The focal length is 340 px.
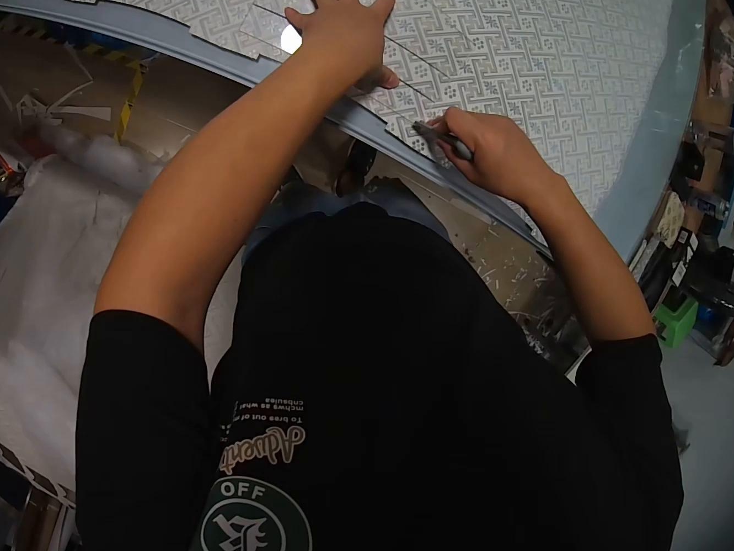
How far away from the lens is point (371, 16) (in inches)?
10.32

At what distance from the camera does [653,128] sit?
54.8cm

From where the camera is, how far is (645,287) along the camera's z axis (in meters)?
0.625

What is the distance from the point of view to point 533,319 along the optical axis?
5.969 feet

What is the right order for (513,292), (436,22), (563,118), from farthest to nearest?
1. (513,292)
2. (563,118)
3. (436,22)

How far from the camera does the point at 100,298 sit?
16.8 cm

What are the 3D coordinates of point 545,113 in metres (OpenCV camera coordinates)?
(0.270, -0.232, 0.411)

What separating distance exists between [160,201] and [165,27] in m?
0.308

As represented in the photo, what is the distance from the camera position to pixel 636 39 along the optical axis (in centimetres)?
36.0

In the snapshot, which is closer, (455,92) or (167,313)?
(167,313)

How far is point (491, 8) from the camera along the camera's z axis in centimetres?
33.2

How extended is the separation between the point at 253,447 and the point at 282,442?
0.016m

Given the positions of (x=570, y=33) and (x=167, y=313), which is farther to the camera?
(x=570, y=33)

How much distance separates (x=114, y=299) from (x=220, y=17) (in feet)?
1.147

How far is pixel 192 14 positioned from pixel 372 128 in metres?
0.281

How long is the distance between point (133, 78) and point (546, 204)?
154.0cm

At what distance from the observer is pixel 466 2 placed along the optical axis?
326 mm

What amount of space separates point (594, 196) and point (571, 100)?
0.564 feet

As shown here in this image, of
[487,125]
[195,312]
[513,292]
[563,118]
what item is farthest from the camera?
[513,292]

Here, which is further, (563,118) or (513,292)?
(513,292)

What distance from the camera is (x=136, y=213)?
0.592ft

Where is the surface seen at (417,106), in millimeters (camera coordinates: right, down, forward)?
(65, -209, 384)

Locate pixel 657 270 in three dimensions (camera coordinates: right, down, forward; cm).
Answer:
(70.8, 0.5, 59.5)
